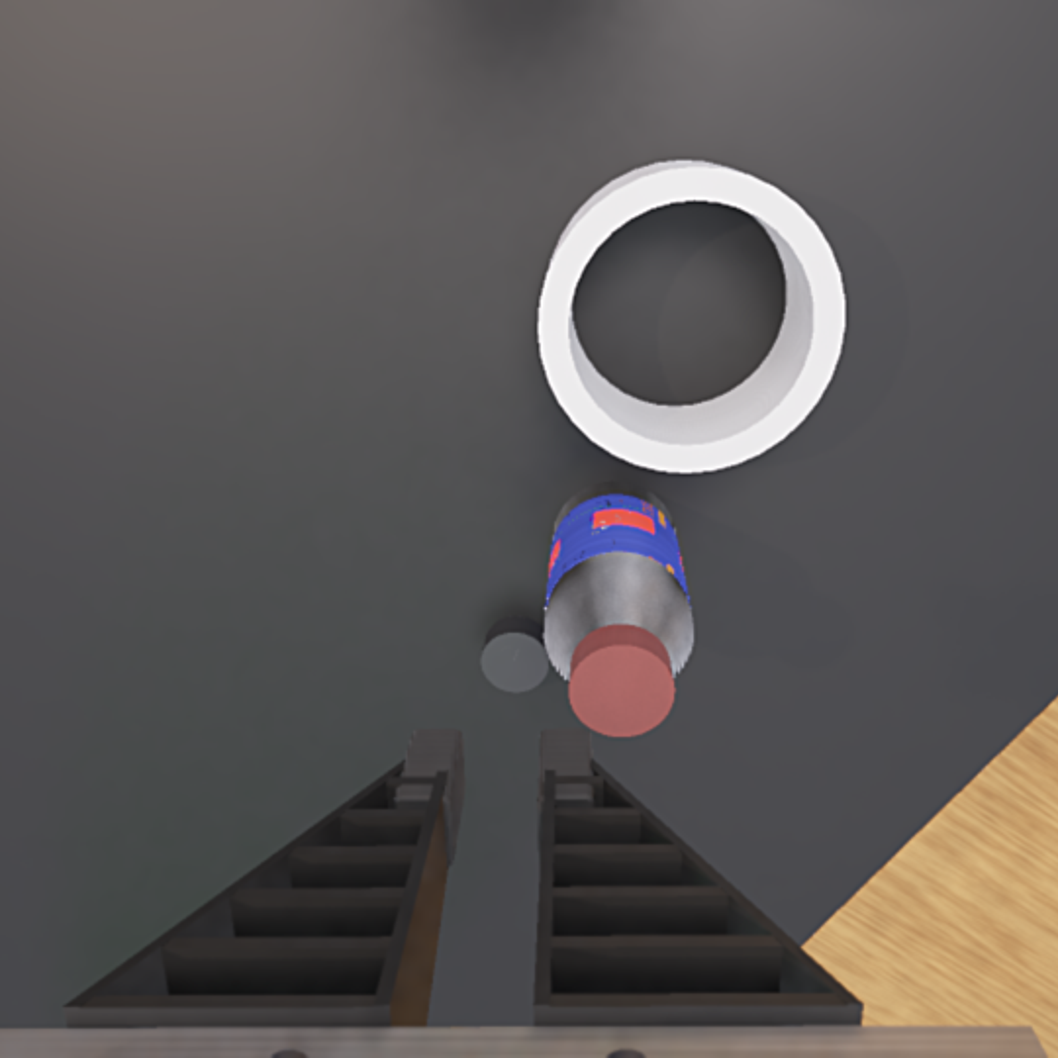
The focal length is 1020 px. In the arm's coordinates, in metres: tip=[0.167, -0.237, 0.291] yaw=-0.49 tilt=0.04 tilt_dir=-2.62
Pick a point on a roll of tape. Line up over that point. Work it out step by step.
Roll of tape: at (749, 402)
Going straight down, the gripper lands at: (551, 412)
Gap right in the image ≈ 0.069 m
Gap up in the image ≈ 0.009 m
Image right, in the arm's axes = (cos(yaw), sin(yaw)) = (cos(-0.49), sin(-0.49)) = (0.882, -0.471)
Image up, in the arm's axes = (-sin(yaw), cos(yaw)) = (0.471, 0.882)
Move = gap right × image right + gap up × image up = 0.069 × (0.882, -0.471) + 0.009 × (0.471, 0.882) = (0.065, -0.025) m
Target = tip + move = (0.167, -0.237) + (0.065, -0.025) = (0.232, -0.262) m
Distance to move = √(0.065² + (-0.025)²) = 0.070 m
Lined up before the move (within 0.02 m)? 0.070 ≥ 0.02, so no
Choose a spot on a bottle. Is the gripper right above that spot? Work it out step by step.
Bottle: at (618, 608)
Going straight down, the gripper lands at: (551, 412)
Gap right in the image ≈ 0.023 m
Gap up in the image ≈ -0.034 m
Image right, in the arm's axes = (cos(yaw), sin(yaw)) = (cos(-0.49), sin(-0.49)) = (0.882, -0.471)
Image up, in the arm's axes = (-sin(yaw), cos(yaw)) = (0.471, 0.882)
Move = gap right × image right + gap up × image up = 0.023 × (0.882, -0.471) + (-0.034) × (0.471, 0.882) = (0.004, -0.041) m
Target = tip + move = (0.167, -0.237) + (0.004, -0.041) = (0.171, -0.278) m
Distance to move = √(0.004² + (-0.041)²) = 0.041 m
Lined up (within 0.02 m)? 0.041 ≥ 0.02, so no
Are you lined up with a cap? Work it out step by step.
Cap: at (516, 655)
Going straight down, the gripper lands at: (551, 412)
Gap right in the image ≈ -0.015 m
Gap up in the image ≈ -0.093 m
Image right, in the arm's axes = (cos(yaw), sin(yaw)) = (cos(-0.49), sin(-0.49)) = (0.882, -0.471)
Image up, in the arm's axes = (-sin(yaw), cos(yaw)) = (0.471, 0.882)
Move = gap right × image right + gap up × image up = -0.015 × (0.882, -0.471) + (-0.093) × (0.471, 0.882) = (-0.057, -0.075) m
Target = tip + move = (0.167, -0.237) + (-0.057, -0.075) = (0.110, -0.312) m
Distance to move = √((-0.057)² + (-0.075)²) = 0.094 m
Lined up (within 0.02 m)? 0.094 ≥ 0.02, so no
